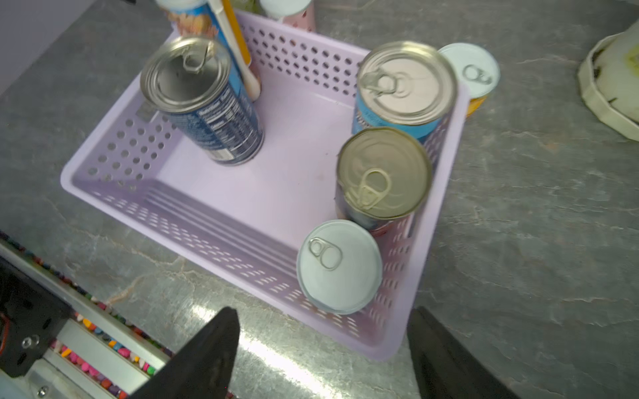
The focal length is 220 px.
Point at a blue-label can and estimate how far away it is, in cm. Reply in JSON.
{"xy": [406, 82], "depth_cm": 19.6}
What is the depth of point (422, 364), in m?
0.083
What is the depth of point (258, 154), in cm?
30.4
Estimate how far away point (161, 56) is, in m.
0.218
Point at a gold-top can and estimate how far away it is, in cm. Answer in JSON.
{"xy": [384, 176], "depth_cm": 17.5}
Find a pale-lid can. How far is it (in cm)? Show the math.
Position in the image: (340, 266)
Edges: (300, 247), (379, 286)
Span in the image = √((379 − 300)² + (286 − 247)²) = 88 px
Actual span ≈ 7.4 cm
Distance = focal length × actual span / span in the image = 220 × 7.4 / 88 = 18.5 cm
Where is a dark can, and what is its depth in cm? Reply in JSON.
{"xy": [207, 103], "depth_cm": 20.2}
